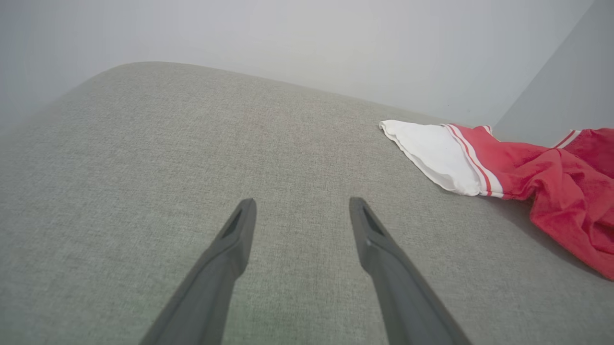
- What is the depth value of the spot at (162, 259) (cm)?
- Estimated at 15.9 cm.
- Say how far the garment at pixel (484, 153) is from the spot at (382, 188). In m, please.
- Looks like 0.177 m.
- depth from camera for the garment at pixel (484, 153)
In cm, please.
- Depth: 30.2 cm.
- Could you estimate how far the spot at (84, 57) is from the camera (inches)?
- Somewhere near 18.3 in.
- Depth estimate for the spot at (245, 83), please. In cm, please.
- Close to 36.5 cm.
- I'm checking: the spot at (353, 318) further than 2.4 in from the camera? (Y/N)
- Y
